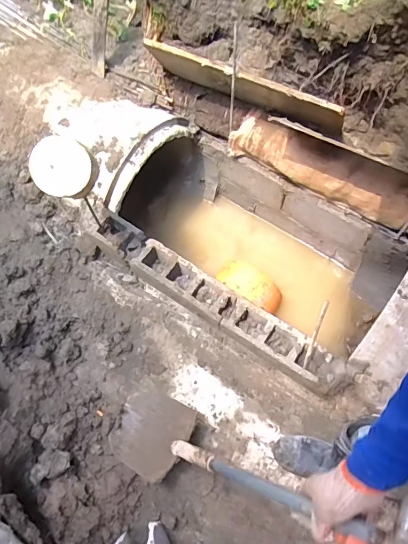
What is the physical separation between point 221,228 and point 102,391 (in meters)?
1.060

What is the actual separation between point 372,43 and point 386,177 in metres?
0.464

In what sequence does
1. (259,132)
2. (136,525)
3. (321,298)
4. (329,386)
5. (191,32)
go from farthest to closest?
(321,298)
(191,32)
(259,132)
(329,386)
(136,525)

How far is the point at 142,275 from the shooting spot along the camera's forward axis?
1.517 meters

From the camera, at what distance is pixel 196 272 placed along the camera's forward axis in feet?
4.711

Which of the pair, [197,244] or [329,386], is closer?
[329,386]

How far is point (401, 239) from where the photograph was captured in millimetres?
1615

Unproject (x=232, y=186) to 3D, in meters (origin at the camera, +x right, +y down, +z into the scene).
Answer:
(0.138, -0.418, 2.040)

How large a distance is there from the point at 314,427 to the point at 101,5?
176.7 cm

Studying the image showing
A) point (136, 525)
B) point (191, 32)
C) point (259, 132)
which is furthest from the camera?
point (191, 32)

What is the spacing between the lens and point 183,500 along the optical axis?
3.971ft

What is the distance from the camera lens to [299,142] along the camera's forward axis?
1.585 m

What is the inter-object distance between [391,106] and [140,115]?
983mm

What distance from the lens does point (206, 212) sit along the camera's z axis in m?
2.201

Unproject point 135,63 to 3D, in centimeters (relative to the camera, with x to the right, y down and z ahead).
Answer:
(-29.4, -90.1, 179.6)

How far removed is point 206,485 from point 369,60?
1.540m

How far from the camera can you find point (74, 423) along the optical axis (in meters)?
1.245

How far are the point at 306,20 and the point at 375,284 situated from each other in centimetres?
109.8

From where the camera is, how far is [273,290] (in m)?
1.802

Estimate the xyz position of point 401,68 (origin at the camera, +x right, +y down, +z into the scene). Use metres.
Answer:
(0.704, -0.727, 1.484)

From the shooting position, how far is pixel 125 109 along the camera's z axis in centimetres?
167.4

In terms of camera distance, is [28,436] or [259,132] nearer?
[28,436]

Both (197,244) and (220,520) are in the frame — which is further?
(197,244)
